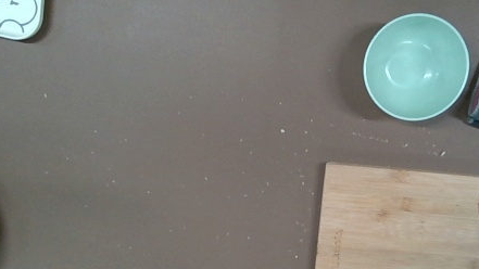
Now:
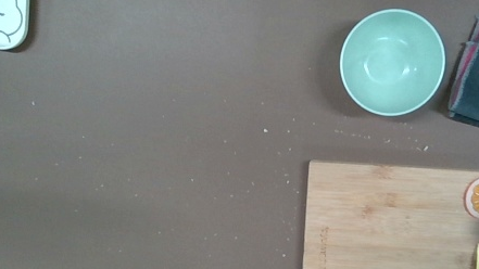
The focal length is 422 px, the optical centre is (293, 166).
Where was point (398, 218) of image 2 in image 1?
[412, 223]
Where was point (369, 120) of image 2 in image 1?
[388, 124]
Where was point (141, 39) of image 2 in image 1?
[159, 34]
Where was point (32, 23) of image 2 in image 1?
[46, 13]
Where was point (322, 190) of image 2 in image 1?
[337, 192]
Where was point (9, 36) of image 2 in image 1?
[22, 26]
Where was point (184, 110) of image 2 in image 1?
[200, 107]
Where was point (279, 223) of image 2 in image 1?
[293, 225]
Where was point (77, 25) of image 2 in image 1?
[93, 17]
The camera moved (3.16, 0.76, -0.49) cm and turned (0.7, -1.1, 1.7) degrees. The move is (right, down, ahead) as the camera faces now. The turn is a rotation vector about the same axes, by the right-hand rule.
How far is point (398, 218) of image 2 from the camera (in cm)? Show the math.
Same point in image 1: (412, 223)
Lens distortion: small
Corrected for the turn = (412, 223) rotated by (-0.7, 1.1, -1.7) degrees = (423, 225)
Parallax in x = 423 - 398 = 25 px
Pixels from centre = 423 - 293 = 130 px
Depth = (focal length * move right - pixels from centre * move ahead) / parallax = (422 * 3.16 - 130 * (-0.49)) / 25 = (1333.52 - (-63.7)) / 25 = 1397.22 / 25 = 55.9 cm
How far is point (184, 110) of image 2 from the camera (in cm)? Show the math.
Same point in image 1: (200, 107)
Lens distortion: small
Corrected for the turn = (200, 107) rotated by (-0.7, 1.1, -1.7) degrees = (207, 115)
Parallax in x = 207 - 184 = 23 px
Pixels from centre = 207 - 293 = -86 px
Depth = (focal length * move right - pixels from centre * move ahead) / parallax = (422 * 3.16 - (-86) * (-0.49)) / 23 = (1333.52 - 42.14) / 23 = 1291.38 / 23 = 56.1 cm
